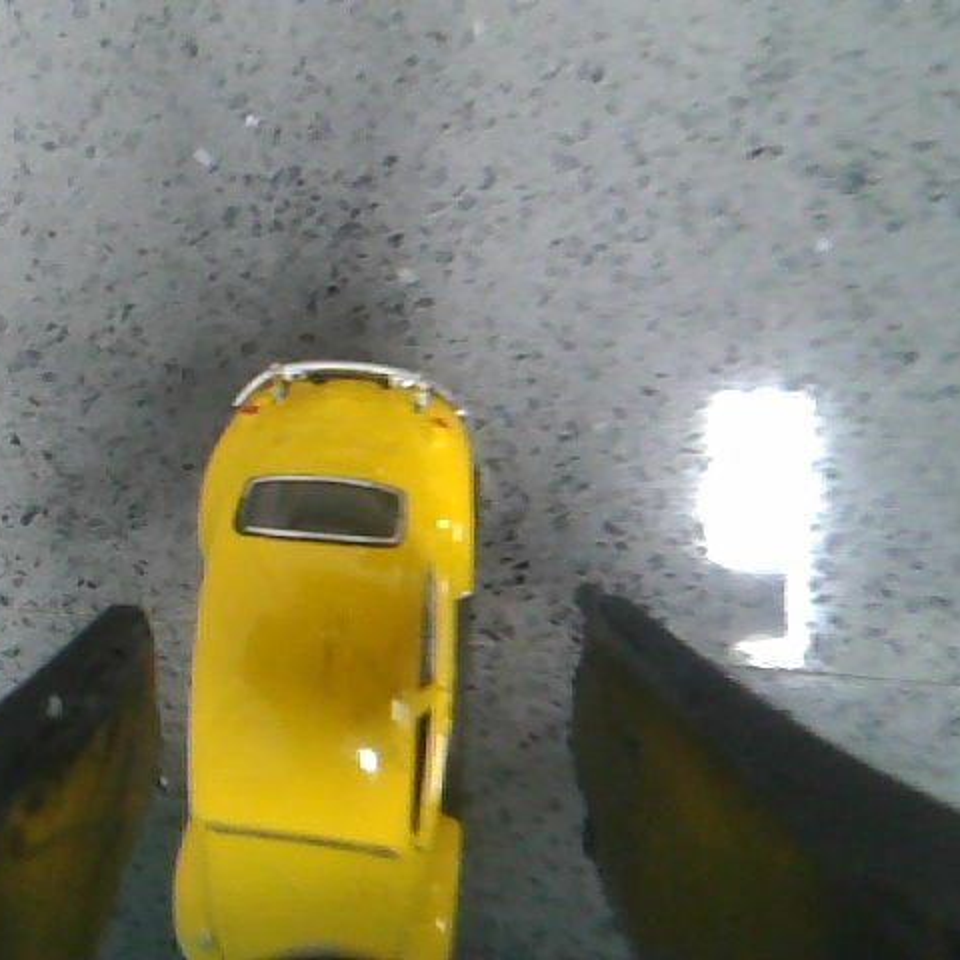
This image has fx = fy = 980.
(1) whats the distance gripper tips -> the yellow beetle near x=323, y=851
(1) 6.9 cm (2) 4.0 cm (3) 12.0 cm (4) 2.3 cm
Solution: 4
